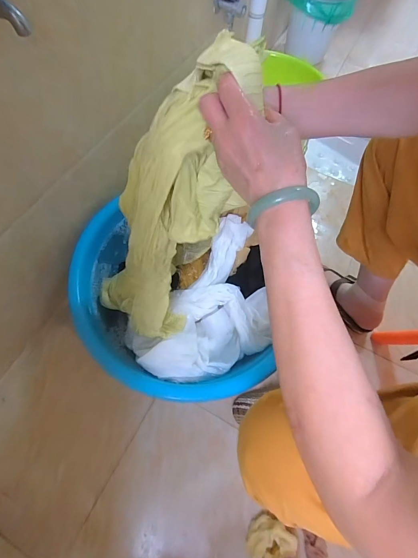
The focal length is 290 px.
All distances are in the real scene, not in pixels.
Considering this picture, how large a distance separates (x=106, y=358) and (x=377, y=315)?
0.58 meters

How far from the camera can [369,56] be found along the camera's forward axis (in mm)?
1398

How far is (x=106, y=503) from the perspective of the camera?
0.60 meters

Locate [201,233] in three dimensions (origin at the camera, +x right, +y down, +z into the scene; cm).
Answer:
(-1.0, -6.6, 40.8)

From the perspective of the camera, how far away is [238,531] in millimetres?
583

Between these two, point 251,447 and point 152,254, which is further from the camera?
point 152,254

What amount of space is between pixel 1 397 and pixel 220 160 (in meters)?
0.69

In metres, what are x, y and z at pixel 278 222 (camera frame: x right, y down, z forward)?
(0.059, -0.049, 0.242)

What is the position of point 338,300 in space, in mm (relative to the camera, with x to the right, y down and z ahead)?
(320, 49, 725)

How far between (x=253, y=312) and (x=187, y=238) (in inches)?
10.37

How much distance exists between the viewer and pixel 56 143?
491 millimetres

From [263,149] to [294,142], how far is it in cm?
3.3

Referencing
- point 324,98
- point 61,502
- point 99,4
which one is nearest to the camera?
point 324,98

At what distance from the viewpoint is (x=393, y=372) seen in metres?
0.72

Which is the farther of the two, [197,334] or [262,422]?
[197,334]

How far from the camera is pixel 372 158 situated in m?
0.45

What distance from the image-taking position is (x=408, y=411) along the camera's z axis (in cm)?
29.6

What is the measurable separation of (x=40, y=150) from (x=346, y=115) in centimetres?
46.2

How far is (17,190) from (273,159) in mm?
438

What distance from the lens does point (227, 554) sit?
57.4cm

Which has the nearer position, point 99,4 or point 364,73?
point 364,73

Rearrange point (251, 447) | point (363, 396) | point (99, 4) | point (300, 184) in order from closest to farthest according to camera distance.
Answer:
point (363, 396) → point (300, 184) → point (251, 447) → point (99, 4)

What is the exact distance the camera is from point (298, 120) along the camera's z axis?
31.6 centimetres
